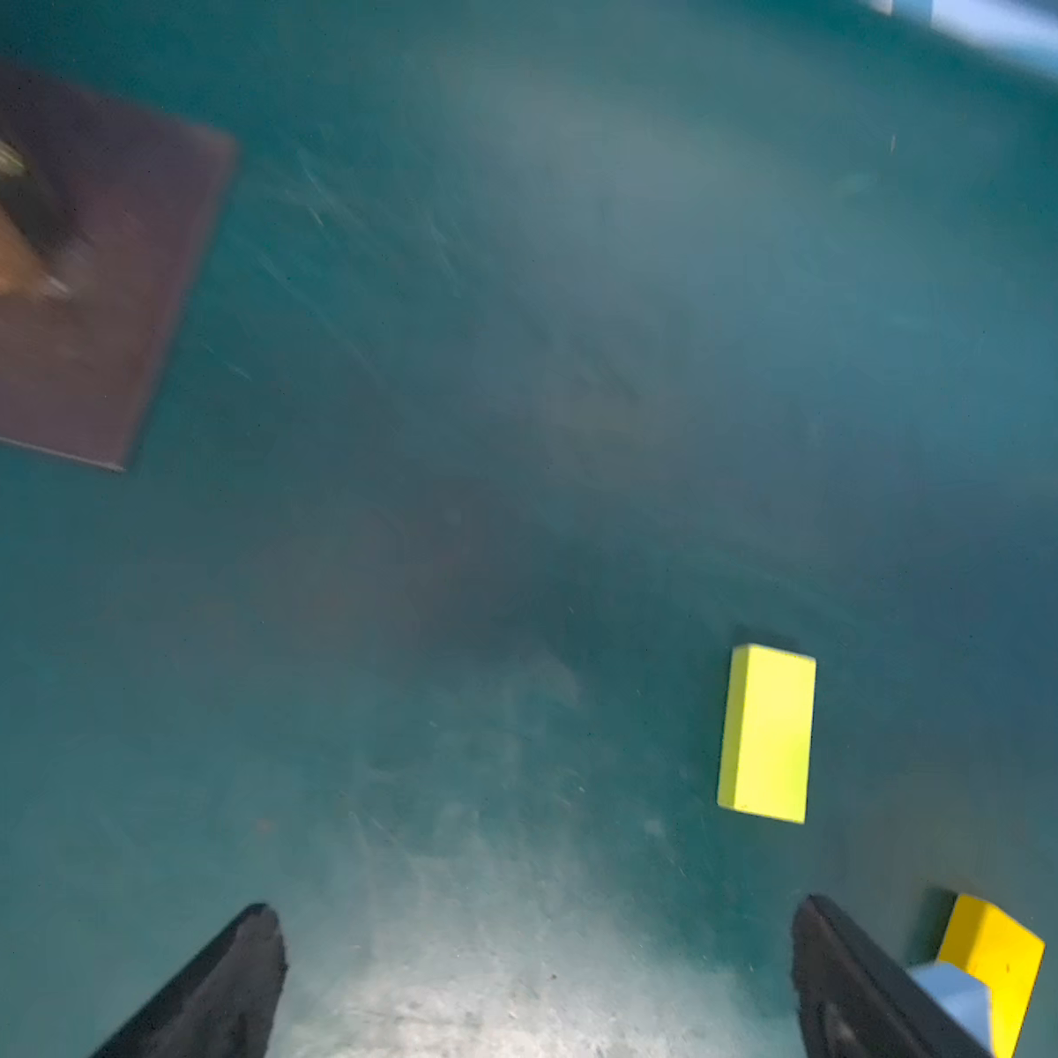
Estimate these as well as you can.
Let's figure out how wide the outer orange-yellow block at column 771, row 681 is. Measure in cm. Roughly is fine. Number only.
3

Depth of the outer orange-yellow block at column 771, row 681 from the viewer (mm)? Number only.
228

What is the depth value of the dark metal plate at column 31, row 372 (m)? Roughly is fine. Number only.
0.21

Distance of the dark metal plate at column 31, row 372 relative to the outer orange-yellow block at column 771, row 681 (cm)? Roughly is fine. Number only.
29

